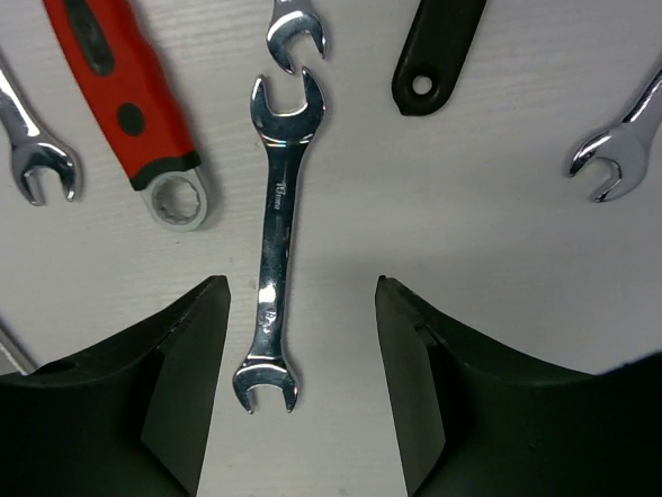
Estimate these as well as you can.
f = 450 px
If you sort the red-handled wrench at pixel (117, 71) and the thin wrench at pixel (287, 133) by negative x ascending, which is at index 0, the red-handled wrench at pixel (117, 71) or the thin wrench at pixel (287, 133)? the thin wrench
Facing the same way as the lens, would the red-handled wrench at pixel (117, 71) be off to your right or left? left
